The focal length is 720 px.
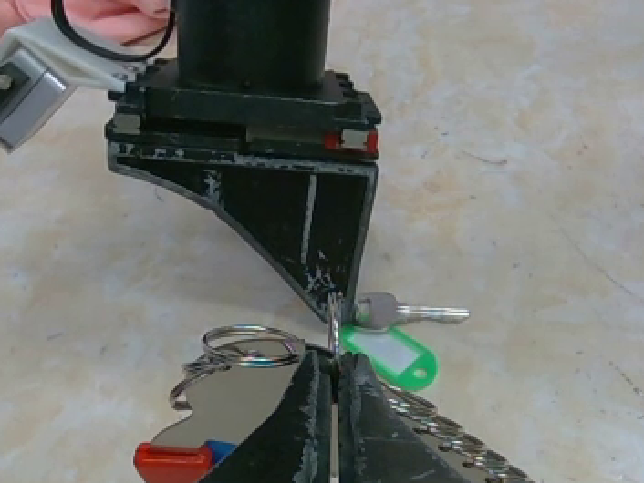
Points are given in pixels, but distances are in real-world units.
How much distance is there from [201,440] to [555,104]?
1.017 feet

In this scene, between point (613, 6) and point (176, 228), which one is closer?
point (176, 228)

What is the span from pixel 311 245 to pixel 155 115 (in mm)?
80

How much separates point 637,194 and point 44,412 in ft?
0.981

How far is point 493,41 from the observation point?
1.504 feet

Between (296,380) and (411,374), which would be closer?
(296,380)

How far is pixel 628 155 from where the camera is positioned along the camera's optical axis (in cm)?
36.7

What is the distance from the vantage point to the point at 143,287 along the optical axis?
1.189 ft

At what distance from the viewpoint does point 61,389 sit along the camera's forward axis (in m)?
0.326

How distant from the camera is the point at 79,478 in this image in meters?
0.292

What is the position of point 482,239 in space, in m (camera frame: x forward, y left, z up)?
(0.345, -0.078, 0.001)

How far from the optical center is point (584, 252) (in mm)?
328

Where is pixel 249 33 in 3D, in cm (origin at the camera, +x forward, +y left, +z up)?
(24.8, 2.5, 7.1)

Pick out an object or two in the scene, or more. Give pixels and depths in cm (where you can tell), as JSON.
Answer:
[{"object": "small silver key", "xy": [411, 310], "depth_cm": 32.2}, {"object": "red tag", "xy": [176, 469], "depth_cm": 17.7}, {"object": "silvery ridged strip", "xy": [471, 458]}]

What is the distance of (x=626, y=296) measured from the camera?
0.308m

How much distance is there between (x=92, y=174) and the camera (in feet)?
1.429

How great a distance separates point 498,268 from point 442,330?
4.3 cm

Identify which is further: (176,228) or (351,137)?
(176,228)
